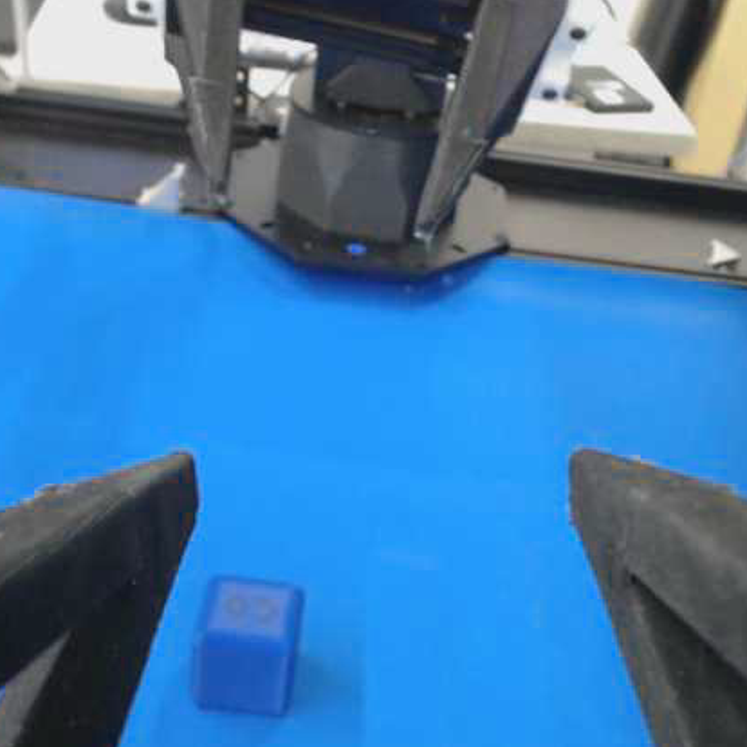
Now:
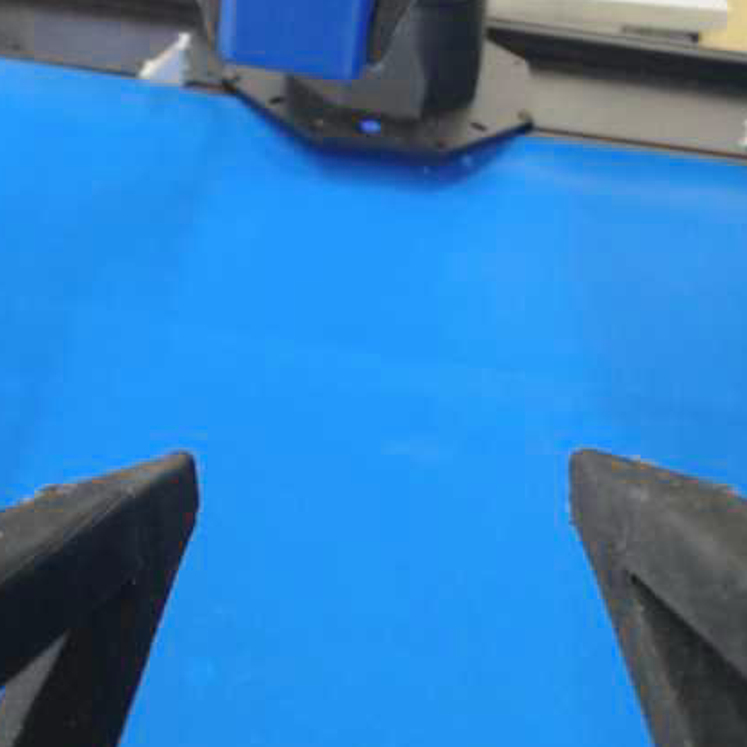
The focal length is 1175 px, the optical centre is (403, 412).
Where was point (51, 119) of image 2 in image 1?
[51, 244]
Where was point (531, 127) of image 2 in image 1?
[507, 248]
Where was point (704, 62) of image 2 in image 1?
[674, 186]
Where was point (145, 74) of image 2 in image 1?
[142, 201]
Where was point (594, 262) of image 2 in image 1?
[569, 376]
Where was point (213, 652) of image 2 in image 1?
out of view
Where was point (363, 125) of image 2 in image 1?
[349, 248]
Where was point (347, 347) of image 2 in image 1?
[333, 458]
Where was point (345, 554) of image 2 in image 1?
[331, 658]
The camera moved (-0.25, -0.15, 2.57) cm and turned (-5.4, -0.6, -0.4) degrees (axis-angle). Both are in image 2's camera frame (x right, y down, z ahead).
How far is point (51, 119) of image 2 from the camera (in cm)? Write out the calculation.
Match in image 1: (51, 244)
Lens distortion: small
With the camera's turn undone = (51, 244) rotated by (5.4, 0.6, 0.4) degrees = (60, 127)
Parallax in x = 60 − 51 = 9 px, too small to triangulate
Estimated depth ≈ 70.0 cm
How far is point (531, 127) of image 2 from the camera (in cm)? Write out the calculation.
Match in image 1: (507, 248)
Lens distortion: small
With the camera's turn undone = (507, 248) rotated by (5.4, 0.6, 0.4) degrees = (523, 134)
Parallax in x = 523 − 531 = -8 px, too small to triangulate
Estimated depth ≈ 76.0 cm
